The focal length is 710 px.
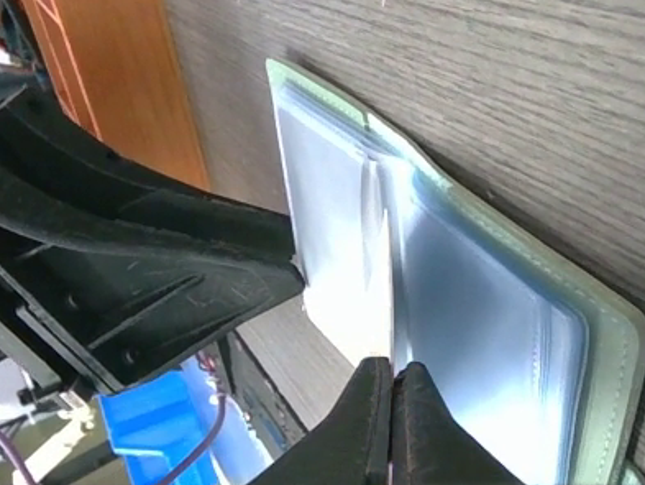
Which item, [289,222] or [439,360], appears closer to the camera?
[439,360]

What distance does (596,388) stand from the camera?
0.135 m

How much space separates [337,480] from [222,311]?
18.8cm

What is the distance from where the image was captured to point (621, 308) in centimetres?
12.4

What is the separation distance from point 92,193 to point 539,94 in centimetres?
19.7

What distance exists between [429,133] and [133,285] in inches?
5.25

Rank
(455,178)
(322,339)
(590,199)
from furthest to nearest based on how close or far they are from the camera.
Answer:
1. (322,339)
2. (455,178)
3. (590,199)

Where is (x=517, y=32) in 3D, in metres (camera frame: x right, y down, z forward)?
(0.036, -0.038, 0.129)

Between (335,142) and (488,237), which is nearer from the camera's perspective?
(488,237)

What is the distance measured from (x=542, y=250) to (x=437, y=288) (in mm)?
46

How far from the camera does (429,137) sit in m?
0.172

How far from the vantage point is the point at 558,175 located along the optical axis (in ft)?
0.433

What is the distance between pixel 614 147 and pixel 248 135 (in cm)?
21.2

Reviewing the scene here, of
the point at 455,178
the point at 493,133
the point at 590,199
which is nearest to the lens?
the point at 590,199

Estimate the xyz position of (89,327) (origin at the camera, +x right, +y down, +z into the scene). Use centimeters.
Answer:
(-8.2, 3.1, 26.3)

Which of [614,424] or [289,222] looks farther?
[289,222]

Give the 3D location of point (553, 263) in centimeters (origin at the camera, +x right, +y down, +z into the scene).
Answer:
(4.7, 0.4, 13.8)

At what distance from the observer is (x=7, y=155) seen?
27.2 centimetres

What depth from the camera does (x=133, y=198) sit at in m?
0.282

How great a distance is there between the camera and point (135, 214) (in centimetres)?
28.2

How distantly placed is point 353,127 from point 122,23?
197 mm

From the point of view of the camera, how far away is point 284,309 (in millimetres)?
366

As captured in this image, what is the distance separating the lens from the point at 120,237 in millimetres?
247
